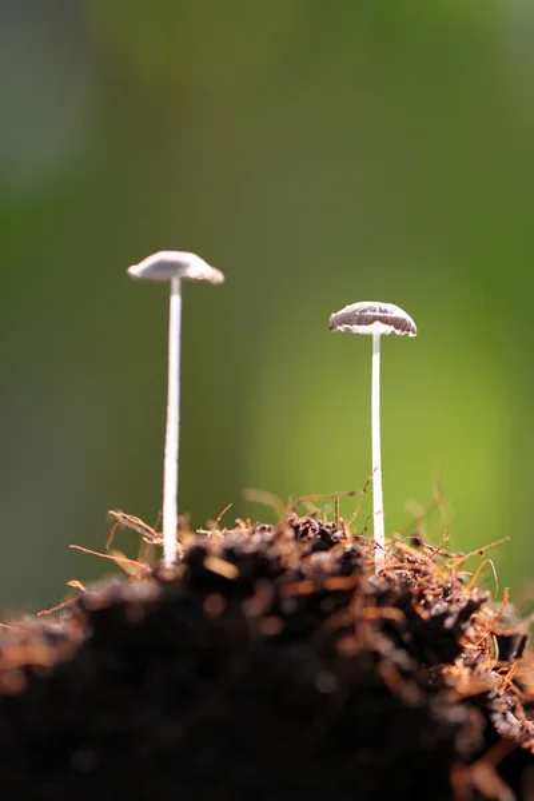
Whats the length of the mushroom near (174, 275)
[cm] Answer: 5
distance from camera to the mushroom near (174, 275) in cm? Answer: 19
